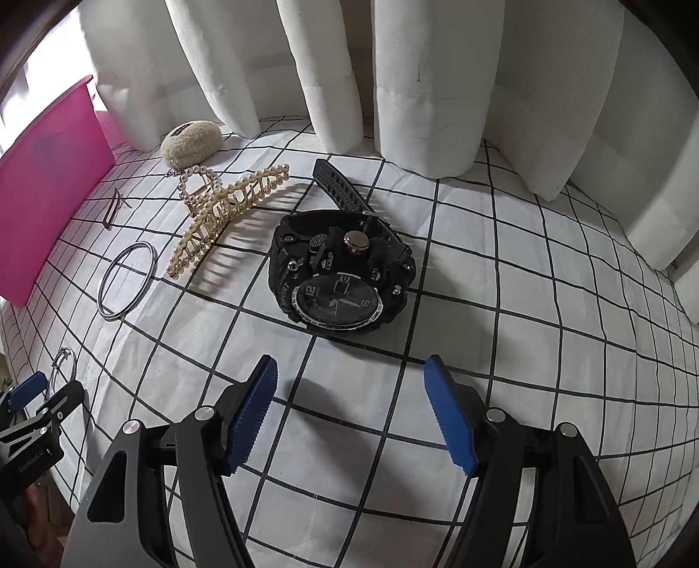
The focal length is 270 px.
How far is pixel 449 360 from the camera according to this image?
12.5cm

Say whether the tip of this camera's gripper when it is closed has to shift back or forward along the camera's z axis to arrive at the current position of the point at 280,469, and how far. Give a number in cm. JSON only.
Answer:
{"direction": "back", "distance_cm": 2.6}

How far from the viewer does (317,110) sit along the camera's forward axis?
17.4 cm

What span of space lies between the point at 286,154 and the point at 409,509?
26.8 centimetres

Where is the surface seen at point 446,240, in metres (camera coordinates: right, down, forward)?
(0.061, -0.037, 0.160)

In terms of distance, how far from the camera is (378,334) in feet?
0.437

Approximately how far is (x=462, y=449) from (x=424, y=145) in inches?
7.15

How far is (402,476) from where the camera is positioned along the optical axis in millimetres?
100

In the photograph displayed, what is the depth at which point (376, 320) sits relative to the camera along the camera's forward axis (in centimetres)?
11.8

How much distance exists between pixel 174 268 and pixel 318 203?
10.6 centimetres

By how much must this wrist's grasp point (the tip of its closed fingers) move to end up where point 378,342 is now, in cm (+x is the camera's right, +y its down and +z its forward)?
(1.2, -1.4, 0.2)

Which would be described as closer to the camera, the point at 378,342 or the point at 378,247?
the point at 378,247

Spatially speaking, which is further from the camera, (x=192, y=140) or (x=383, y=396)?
(x=192, y=140)

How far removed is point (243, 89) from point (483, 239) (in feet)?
0.846

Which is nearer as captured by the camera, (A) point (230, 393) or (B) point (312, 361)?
(A) point (230, 393)

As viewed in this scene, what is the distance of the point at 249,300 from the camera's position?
14.5 centimetres

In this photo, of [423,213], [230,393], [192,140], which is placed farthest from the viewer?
[192,140]

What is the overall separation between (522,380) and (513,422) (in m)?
0.065

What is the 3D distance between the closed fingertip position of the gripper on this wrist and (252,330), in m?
0.057

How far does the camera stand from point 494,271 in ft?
0.486

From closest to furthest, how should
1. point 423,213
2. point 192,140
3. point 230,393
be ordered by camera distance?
1. point 230,393
2. point 423,213
3. point 192,140

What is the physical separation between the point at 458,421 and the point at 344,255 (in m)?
0.069

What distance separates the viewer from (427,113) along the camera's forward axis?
0.458 feet

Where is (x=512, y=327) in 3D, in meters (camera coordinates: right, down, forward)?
(0.090, 0.017, 0.131)

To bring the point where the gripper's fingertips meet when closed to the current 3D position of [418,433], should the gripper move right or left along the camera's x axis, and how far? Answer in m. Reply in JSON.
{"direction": "right", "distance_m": 0.030}

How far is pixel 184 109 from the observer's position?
26.4 centimetres

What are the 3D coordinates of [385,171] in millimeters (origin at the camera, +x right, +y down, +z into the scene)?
(28, -99, 194)
